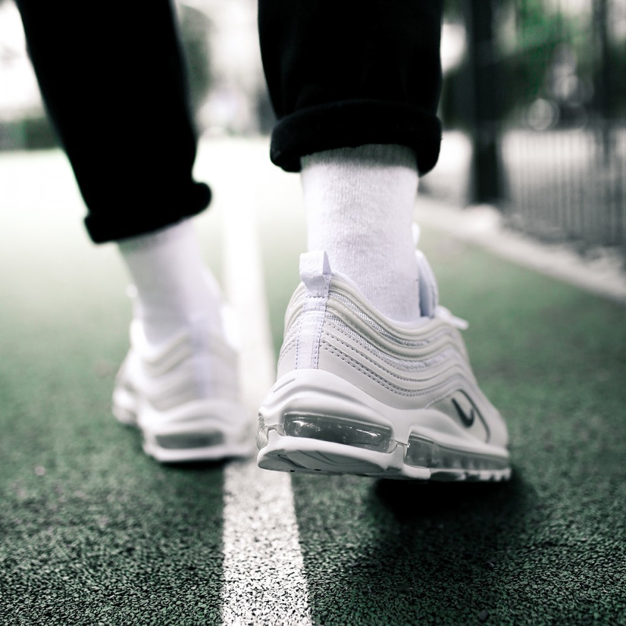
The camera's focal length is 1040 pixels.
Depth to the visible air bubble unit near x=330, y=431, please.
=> 25.9 inches, roughly.
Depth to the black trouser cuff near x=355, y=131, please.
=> 27.5 inches, roughly.
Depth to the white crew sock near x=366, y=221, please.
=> 28.9 inches, roughly.
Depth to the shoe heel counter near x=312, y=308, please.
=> 27.3 inches, roughly.
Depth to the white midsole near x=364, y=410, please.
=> 26.2 inches, roughly.
